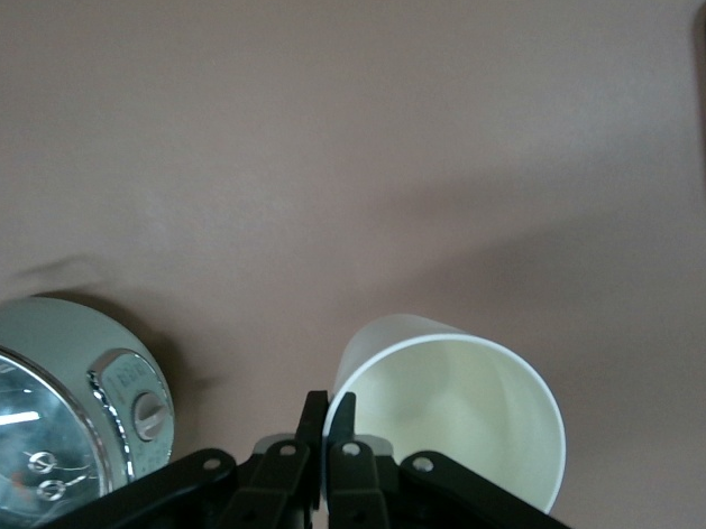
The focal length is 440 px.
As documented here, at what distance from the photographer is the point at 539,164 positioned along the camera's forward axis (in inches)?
16.97

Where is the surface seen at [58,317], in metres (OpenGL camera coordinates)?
(-0.259, -0.047, -0.382)

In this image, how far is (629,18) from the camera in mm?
414

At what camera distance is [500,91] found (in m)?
0.422

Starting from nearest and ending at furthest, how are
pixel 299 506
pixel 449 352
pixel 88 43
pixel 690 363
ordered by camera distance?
pixel 299 506
pixel 449 352
pixel 88 43
pixel 690 363

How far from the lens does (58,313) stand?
0.390 metres

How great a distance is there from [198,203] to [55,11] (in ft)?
0.716

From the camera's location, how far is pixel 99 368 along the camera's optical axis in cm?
35.5

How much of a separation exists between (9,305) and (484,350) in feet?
1.366

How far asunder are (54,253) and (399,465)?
0.457 metres

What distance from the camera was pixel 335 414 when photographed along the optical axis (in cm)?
14.1

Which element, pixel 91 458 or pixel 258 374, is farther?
pixel 258 374

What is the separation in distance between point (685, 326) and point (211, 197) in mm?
510

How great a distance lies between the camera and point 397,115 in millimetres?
425

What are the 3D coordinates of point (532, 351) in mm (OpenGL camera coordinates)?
(190, -92, -455)

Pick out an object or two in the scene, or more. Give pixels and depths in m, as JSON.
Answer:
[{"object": "cup", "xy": [455, 410], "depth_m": 0.211}]

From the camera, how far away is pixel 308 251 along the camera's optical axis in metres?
0.441

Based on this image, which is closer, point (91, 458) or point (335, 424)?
point (335, 424)
